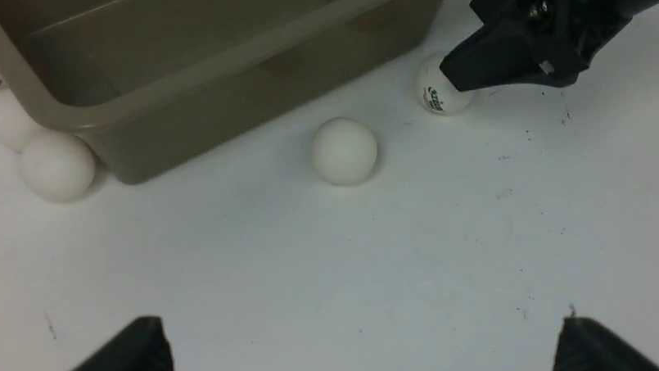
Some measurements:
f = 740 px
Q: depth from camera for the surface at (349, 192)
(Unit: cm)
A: 44.8 cm
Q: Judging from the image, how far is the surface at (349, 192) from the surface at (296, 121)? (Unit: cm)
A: 6.9 cm
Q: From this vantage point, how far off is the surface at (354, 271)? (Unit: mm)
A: 411 mm
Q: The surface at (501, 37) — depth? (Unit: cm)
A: 37.4 cm
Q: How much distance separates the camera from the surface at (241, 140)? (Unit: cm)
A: 47.4 cm
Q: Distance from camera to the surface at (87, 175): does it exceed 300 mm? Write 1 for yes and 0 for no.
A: 1
